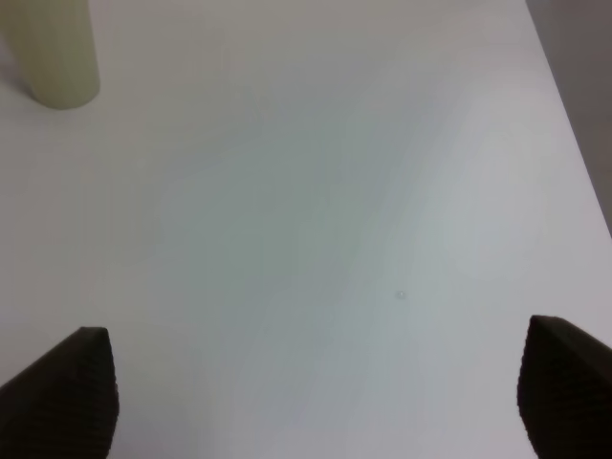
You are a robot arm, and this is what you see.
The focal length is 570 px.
What is the pale green cup at (54, 54)'s position relative to the fingertips, in the tool frame?
1) 182 millimetres to the right; 33 millimetres up; 336 millimetres forward
2) 182 millimetres to the left; 33 millimetres down; 336 millimetres forward
3) 182 millimetres to the left; 33 millimetres up; 336 millimetres forward
4) 182 millimetres to the right; 33 millimetres down; 336 millimetres forward
3
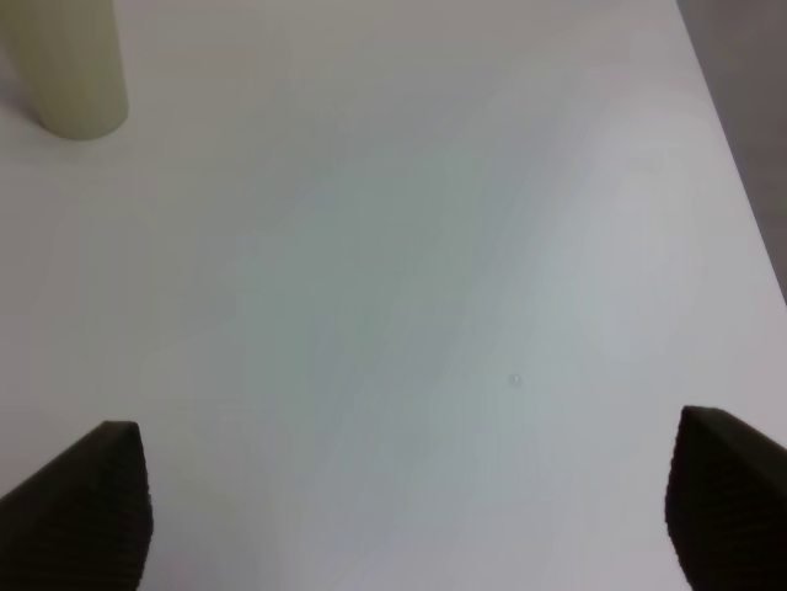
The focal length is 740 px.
What is the pale green cup at (68, 68)'s position relative to the fingertips, in the tool frame?
1) 183 millimetres to the left; 34 millimetres up; 336 millimetres forward
2) 183 millimetres to the right; 34 millimetres down; 336 millimetres forward
3) 183 millimetres to the left; 34 millimetres down; 336 millimetres forward
4) 183 millimetres to the right; 34 millimetres up; 336 millimetres forward
1
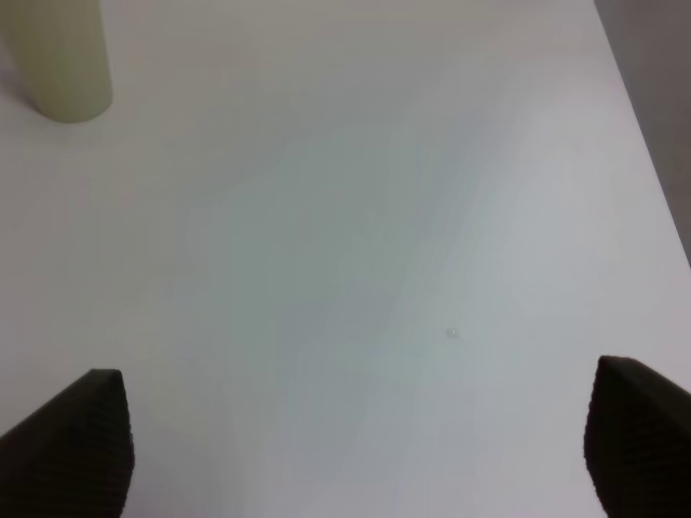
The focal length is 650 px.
What is the pale green cup at (61, 60)'s position relative to the fingertips, in the tool frame?
1) 182 millimetres to the right; 33 millimetres up; 336 millimetres forward
2) 182 millimetres to the left; 33 millimetres down; 336 millimetres forward
3) 182 millimetres to the right; 33 millimetres down; 336 millimetres forward
4) 182 millimetres to the left; 33 millimetres up; 336 millimetres forward
4
